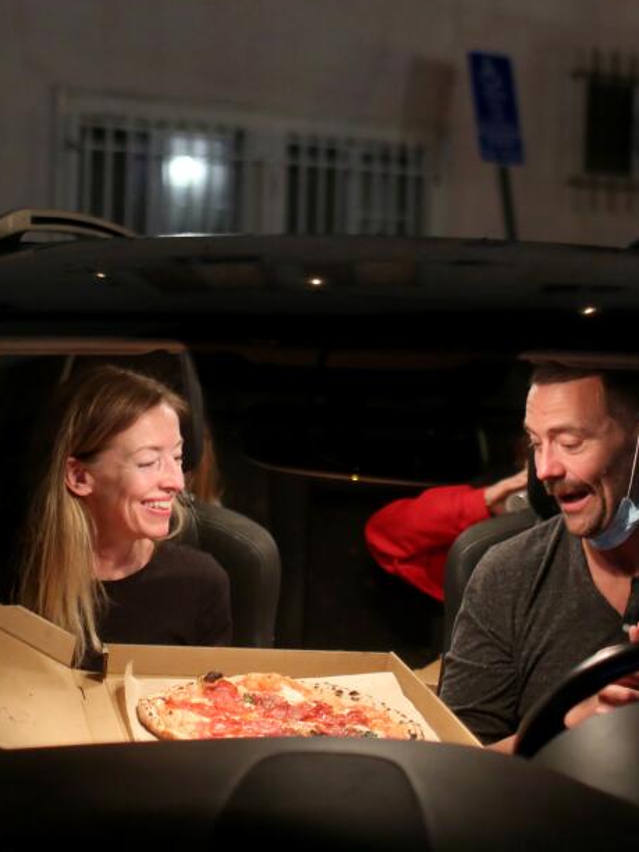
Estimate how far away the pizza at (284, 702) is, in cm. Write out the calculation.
Endpoints: (136, 719), (421, 721)
Real span ≈ 37.6 cm
Apparent span = √((421 - 136)² + (721 - 719)²) = 285 px
Focal length ≈ 1560 px
Depth = focal length × real span / apparent span = 1560 × 37.6 / 285 = 205.8 cm
